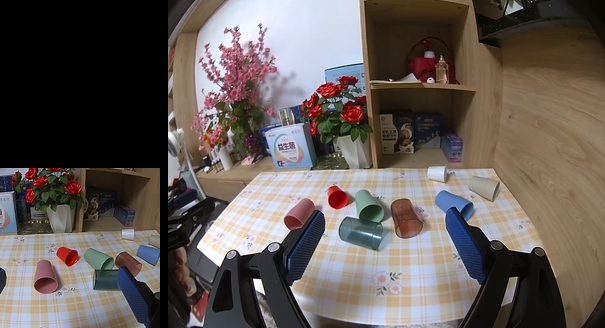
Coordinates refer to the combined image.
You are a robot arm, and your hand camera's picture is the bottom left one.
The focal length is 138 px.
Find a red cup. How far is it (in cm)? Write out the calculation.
Pixel: (67, 255)
Edge pixels: (60, 247), (76, 262)
Size in the image = √((76 - 60)² + (262 - 247)²) = 22 px
Physical size ≈ 9.0 cm
Distance from the camera = focal length · physical size / size in the image = 138 · 9.0 / 22 = 56.5 cm
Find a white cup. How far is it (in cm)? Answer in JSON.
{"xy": [127, 234], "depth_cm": 66.9}
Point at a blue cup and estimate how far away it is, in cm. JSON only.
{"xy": [149, 254], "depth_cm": 49.7}
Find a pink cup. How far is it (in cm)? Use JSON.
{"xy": [45, 276], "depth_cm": 37.7}
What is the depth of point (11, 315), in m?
0.317
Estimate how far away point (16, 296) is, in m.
0.383
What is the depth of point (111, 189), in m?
1.014
